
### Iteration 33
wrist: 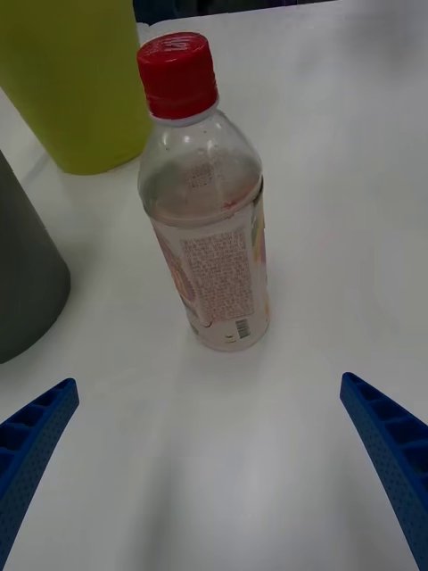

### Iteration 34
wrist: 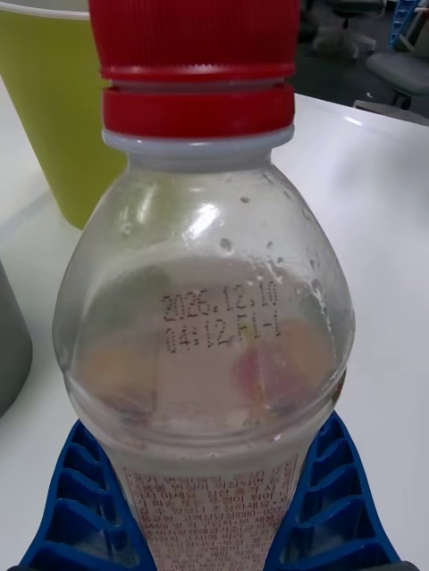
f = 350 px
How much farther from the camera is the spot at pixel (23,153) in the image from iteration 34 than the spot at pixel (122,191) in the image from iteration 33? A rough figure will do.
9 centimeters
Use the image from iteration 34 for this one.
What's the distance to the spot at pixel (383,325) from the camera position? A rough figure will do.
37 centimeters
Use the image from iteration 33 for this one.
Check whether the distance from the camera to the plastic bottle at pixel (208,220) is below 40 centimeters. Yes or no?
yes
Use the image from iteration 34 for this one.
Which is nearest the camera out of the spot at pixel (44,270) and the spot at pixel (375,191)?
the spot at pixel (44,270)
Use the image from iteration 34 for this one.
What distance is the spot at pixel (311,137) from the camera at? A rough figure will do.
62 centimeters
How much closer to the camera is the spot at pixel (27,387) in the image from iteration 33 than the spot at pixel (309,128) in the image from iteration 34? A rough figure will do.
34 centimeters
